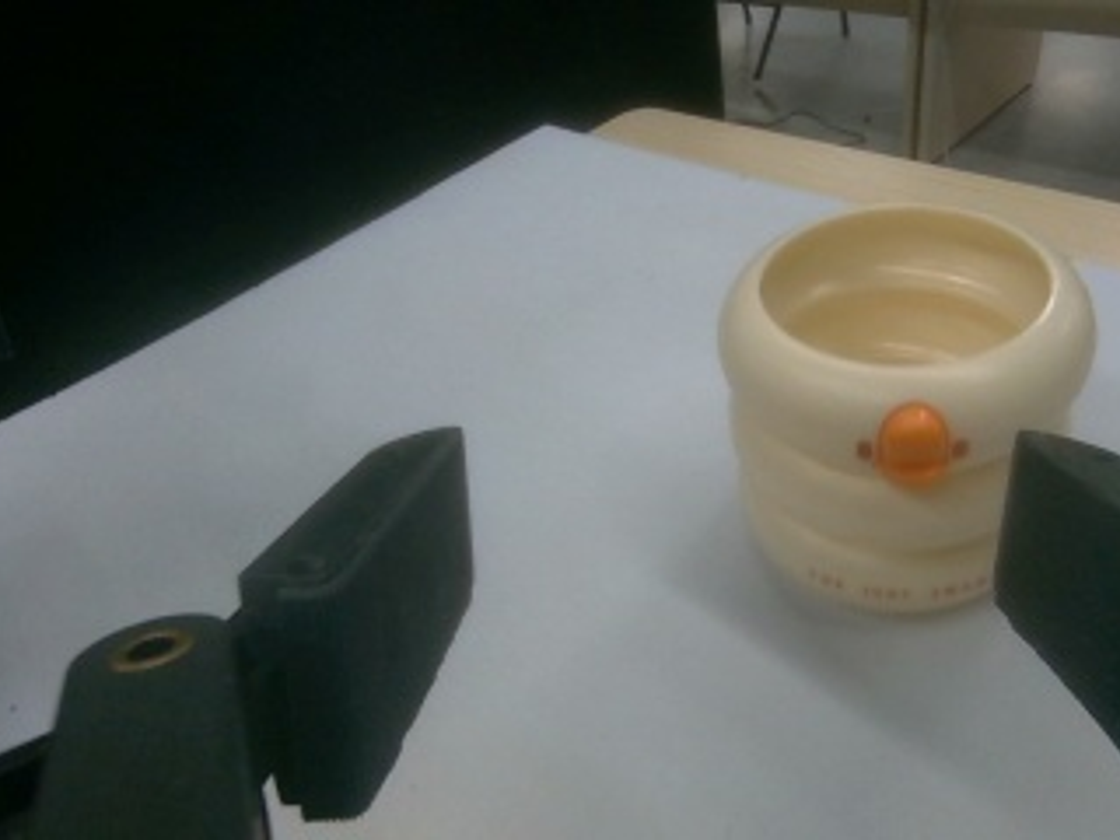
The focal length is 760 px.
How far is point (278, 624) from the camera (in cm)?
6.3
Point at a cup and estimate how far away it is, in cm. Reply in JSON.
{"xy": [901, 421], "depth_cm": 18.3}
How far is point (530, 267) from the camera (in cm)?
44.2
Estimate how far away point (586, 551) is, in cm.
28.9
